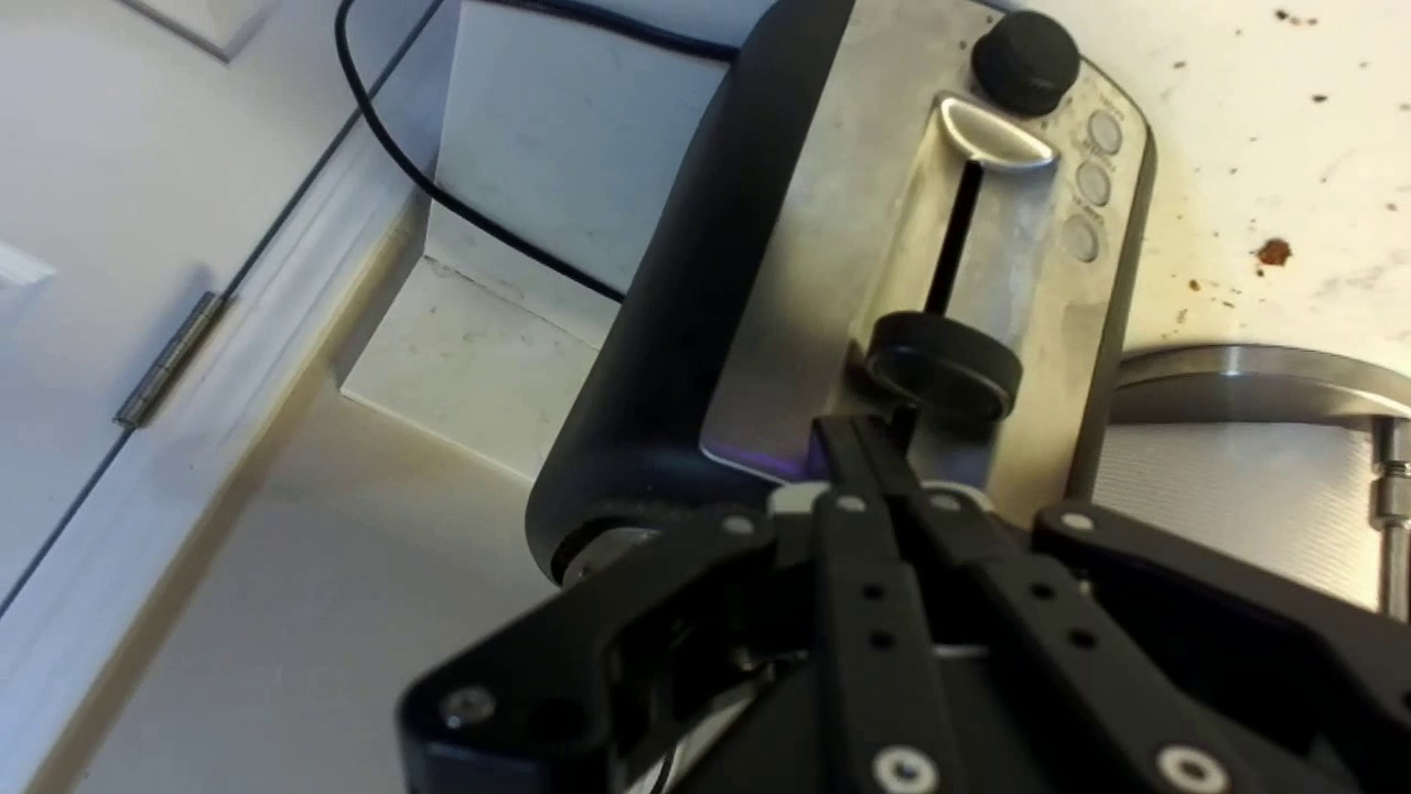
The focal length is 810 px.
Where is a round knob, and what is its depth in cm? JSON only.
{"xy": [938, 362], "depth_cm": 16.9}
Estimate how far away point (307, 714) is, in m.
0.481
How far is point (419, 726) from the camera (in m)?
0.082
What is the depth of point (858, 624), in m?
0.092
